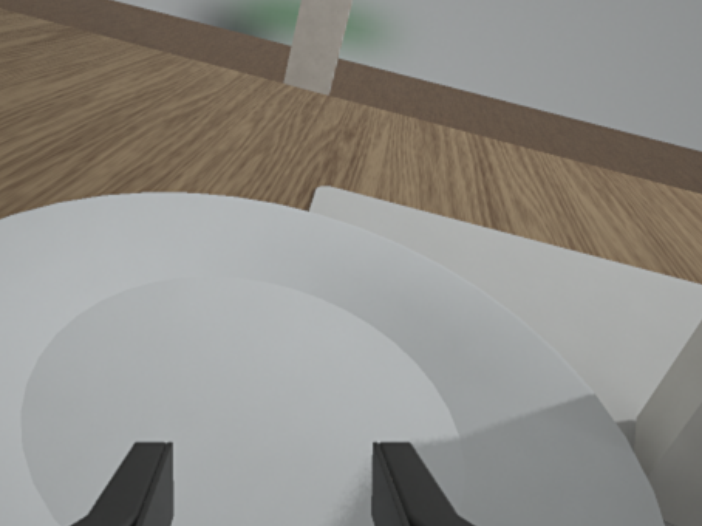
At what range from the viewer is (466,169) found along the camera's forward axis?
19.83 inches

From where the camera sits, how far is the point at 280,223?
0.298m

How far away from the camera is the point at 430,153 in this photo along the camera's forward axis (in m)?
0.517

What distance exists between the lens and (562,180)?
0.543 m

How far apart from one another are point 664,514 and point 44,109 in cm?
40.5

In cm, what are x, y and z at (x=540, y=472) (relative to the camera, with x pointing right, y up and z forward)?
(6.0, -6.7, 20.7)

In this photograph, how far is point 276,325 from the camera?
24.4cm

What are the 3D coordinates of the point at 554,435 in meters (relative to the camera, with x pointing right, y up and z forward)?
(0.069, -0.059, 0.221)

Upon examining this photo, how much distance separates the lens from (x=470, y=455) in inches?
8.37

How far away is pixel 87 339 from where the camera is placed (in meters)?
0.206

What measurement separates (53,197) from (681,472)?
28.9 centimetres

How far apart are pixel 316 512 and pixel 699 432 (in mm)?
122

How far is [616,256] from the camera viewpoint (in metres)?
0.421

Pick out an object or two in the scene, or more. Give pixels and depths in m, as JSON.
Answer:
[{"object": "plate", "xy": [249, 401], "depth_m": 0.204}]
